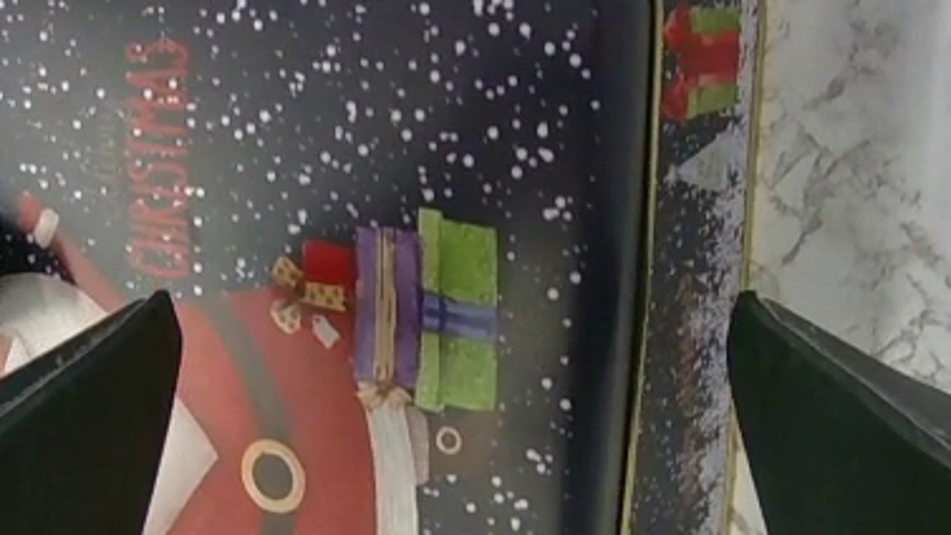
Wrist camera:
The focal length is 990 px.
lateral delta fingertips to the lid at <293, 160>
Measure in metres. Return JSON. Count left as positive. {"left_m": 0.024}
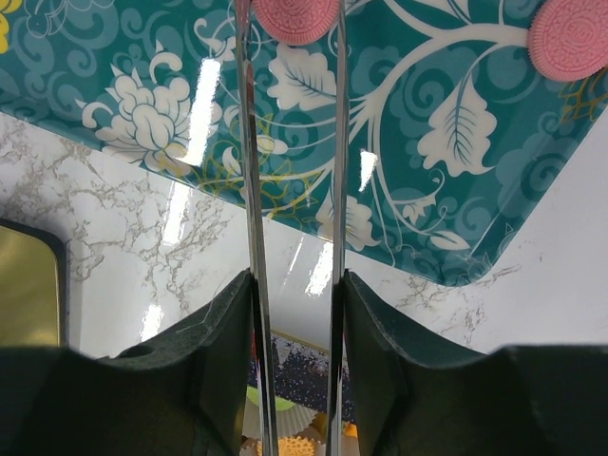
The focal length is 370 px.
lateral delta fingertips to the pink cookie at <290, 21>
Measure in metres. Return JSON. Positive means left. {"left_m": 0.003}
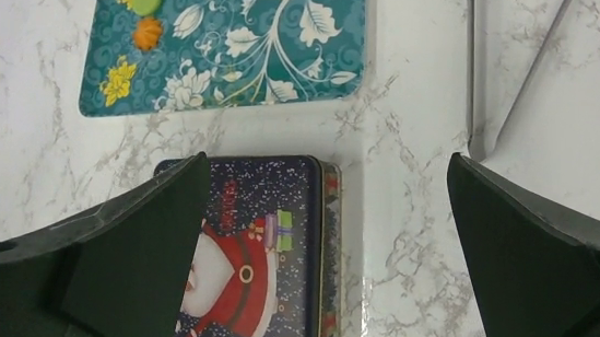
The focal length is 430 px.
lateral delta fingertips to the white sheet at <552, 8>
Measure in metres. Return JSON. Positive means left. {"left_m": -0.188}
